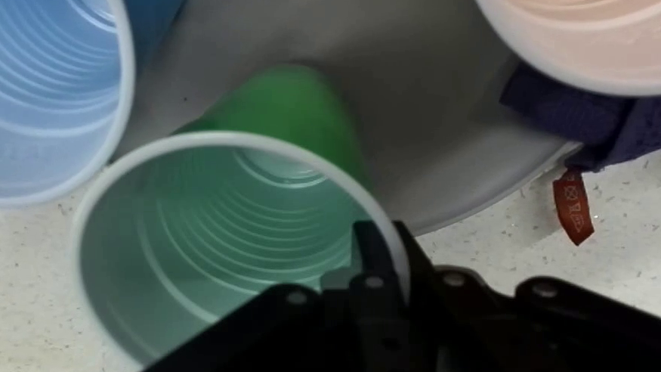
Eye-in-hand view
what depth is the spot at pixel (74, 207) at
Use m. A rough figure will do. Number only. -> 0.29
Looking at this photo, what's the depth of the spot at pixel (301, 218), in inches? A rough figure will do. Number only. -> 9
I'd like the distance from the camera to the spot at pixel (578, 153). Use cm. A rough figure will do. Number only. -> 26
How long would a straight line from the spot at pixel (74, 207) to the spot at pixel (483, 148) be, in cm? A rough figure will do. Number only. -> 21
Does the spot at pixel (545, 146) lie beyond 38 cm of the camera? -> no
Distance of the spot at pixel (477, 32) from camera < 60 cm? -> yes
